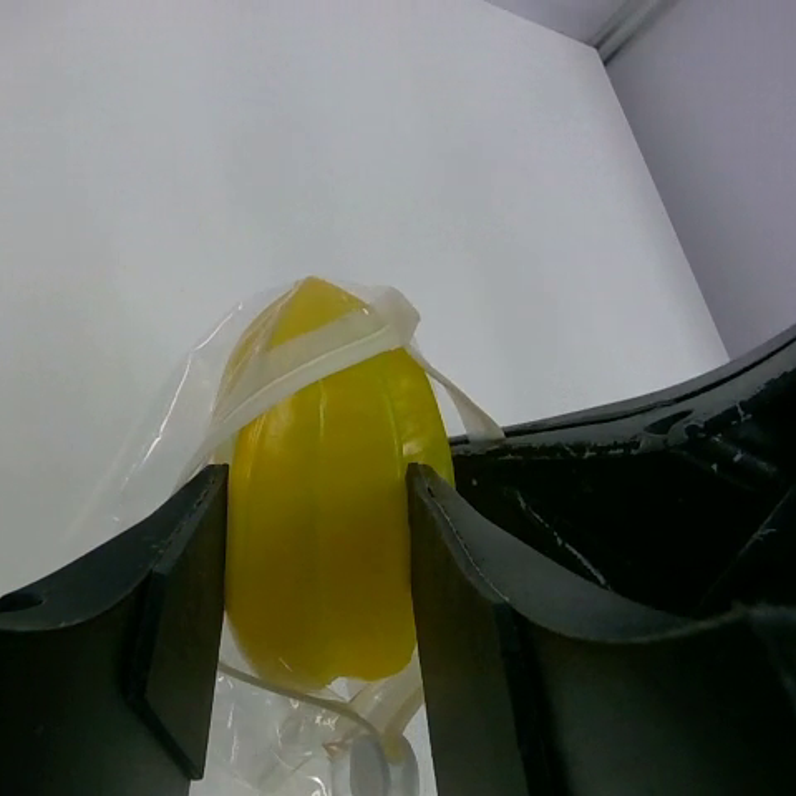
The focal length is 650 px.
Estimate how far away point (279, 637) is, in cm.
13.3
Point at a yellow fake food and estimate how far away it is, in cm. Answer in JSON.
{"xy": [317, 597], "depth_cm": 13.1}
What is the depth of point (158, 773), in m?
0.085
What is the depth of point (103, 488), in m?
0.297
